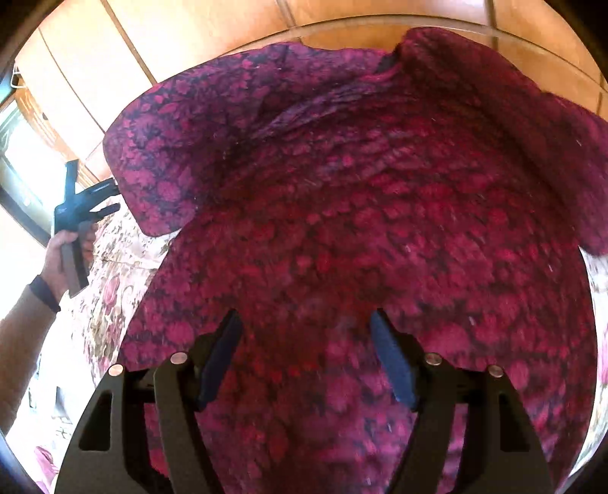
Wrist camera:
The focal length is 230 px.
Question: What is the distance between the camera and the surface at 444,183?
A: 15 centimetres
B: 23 centimetres
Answer: A

Question: What is the distance between the camera and the surface at 322,302?
A: 13 centimetres
B: 9 centimetres
C: 19 centimetres
Answer: A

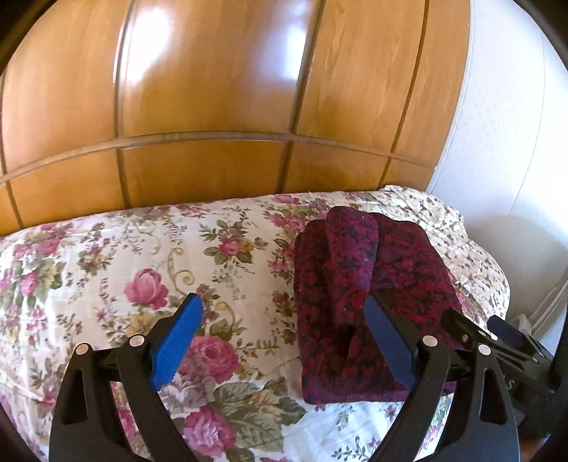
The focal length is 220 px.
Question: What is the distance between the camera and the surface at 340,269?
A: 4 centimetres
B: 9 centimetres
C: 20 centimetres
D: 2 centimetres
Answer: C

Question: What is the distance between the camera and the surface at 369,162?
A: 93 centimetres
B: 43 centimetres
C: 63 centimetres
D: 137 centimetres
Answer: C

